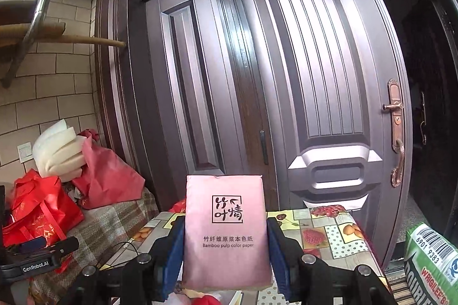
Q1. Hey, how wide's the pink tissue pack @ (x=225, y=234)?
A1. 4.7 cm

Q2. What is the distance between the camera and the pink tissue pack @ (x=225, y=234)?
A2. 10.7 cm

